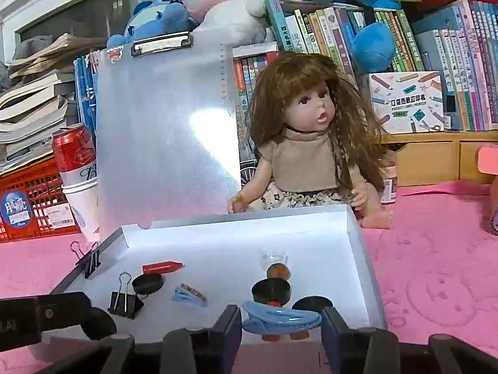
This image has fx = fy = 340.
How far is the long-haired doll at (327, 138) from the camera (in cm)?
45.3
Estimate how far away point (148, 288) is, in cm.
32.4
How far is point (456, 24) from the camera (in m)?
0.423
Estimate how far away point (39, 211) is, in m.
0.534
